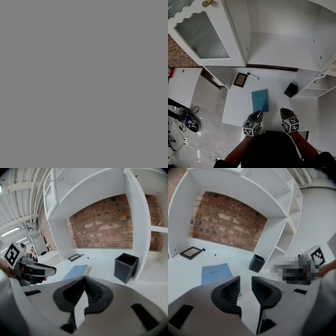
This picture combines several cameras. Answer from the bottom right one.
Q1. Which is closer to the camera if you compare the point at (258, 219) and the point at (266, 275)?
A1. The point at (266, 275).

Q2. Let me check the distance from the point at (283, 252) to the point at (286, 232).
A2. Approx. 265 mm.

Q3. Check the photo: how much farther is the point at (281, 242) than the point at (283, 252)?
A3. Approx. 84 mm.

Q4. As seen in the photo, which lies farther from the camera: the point at (277, 225) or the point at (218, 241)?
A4. The point at (218, 241).

Q5. How far apart, point to point, are the point at (258, 219) and the point at (218, 241)?
A5. Approx. 515 mm.

